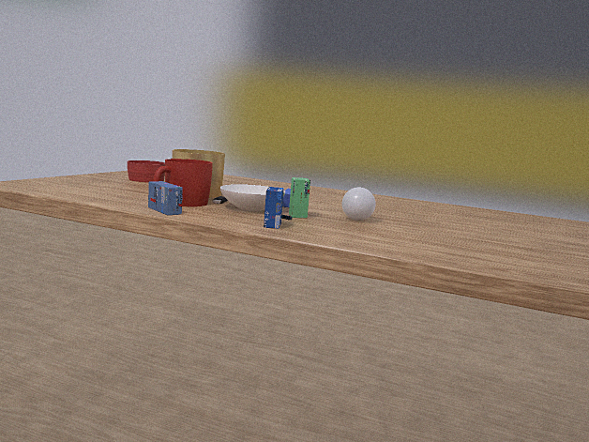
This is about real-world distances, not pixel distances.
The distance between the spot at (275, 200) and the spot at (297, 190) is 9.4 cm.
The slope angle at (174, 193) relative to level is 90°.
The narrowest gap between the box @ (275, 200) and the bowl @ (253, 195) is 4.8 cm.
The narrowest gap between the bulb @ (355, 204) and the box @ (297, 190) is 5.5 cm.
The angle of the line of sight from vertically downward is 79°.
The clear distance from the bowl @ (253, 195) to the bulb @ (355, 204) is 9.3 cm.
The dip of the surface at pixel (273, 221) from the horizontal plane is 90°.
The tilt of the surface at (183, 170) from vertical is 1°.
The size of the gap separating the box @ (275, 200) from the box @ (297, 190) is 5.5 cm.
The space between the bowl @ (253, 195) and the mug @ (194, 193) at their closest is 1.9 cm.
